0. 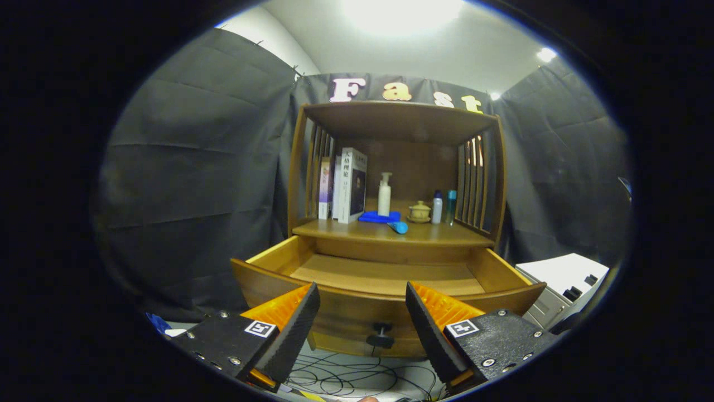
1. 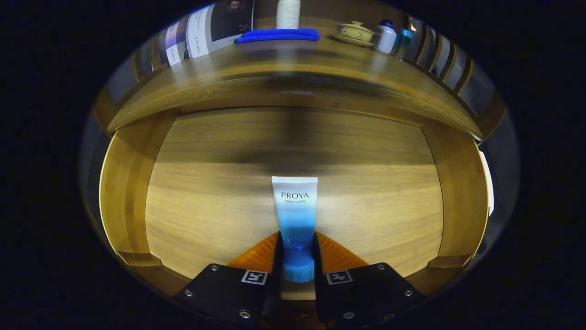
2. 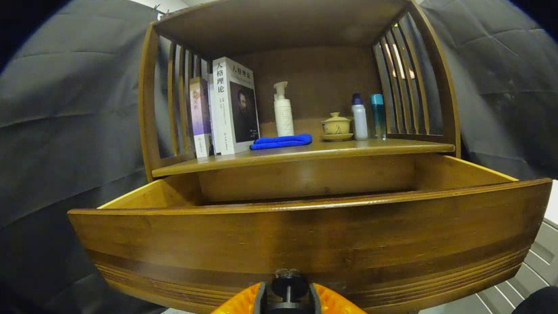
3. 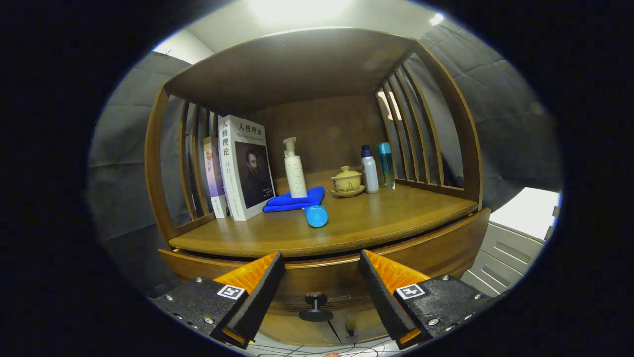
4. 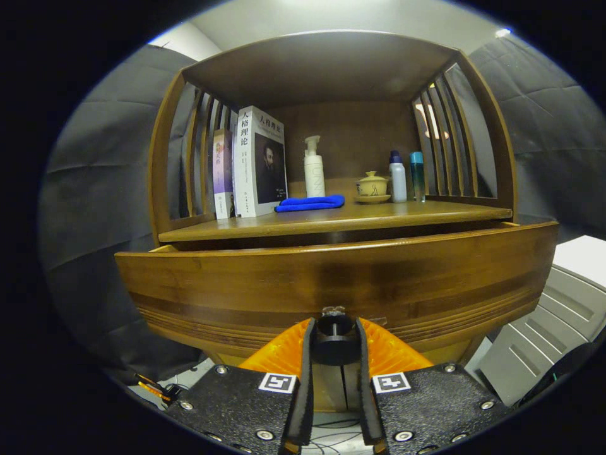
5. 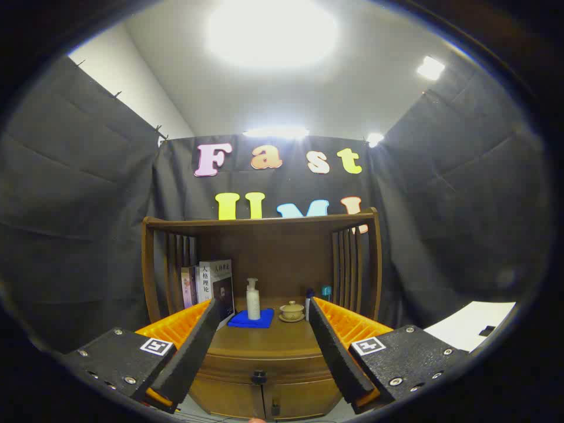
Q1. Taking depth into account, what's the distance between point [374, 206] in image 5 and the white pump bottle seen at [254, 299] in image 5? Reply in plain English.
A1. Somewhere around 120.4 centimeters.

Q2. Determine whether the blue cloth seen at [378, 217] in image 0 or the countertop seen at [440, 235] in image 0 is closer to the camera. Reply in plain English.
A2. The countertop is the nearer one.

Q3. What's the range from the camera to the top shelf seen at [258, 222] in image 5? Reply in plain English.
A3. The depth is 38.4 centimeters.

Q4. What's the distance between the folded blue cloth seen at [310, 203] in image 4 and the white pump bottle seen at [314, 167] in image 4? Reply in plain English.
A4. Straight line: 10.1 centimeters.

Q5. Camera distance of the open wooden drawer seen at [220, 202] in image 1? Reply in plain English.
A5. About 15.1 centimeters.

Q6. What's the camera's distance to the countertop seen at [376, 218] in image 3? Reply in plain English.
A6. Its depth is about 21.4 centimeters.

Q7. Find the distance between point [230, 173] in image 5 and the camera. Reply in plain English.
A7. Roughly 122.9 centimeters.

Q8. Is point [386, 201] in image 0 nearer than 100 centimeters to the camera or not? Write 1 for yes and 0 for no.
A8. 1

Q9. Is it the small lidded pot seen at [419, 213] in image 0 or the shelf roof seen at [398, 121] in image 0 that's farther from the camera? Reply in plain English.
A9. Probably the small lidded pot.

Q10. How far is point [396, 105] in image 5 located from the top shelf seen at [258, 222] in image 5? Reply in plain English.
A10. Close to 298.2 centimeters.

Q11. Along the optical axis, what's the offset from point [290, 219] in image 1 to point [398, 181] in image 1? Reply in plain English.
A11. The gap is 3.4 centimeters.

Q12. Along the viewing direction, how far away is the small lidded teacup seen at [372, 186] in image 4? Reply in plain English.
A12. The camera is 41.0 centimeters from the small lidded teacup seen at [372, 186] in image 4.

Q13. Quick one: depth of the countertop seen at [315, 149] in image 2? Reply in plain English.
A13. 34.1 centimeters or so.

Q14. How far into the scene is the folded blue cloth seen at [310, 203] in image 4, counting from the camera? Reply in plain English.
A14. Somewhere near 41.3 centimeters.

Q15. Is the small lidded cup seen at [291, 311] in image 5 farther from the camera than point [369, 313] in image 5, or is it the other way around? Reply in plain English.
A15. The small lidded cup seen at [291, 311] in image 5.

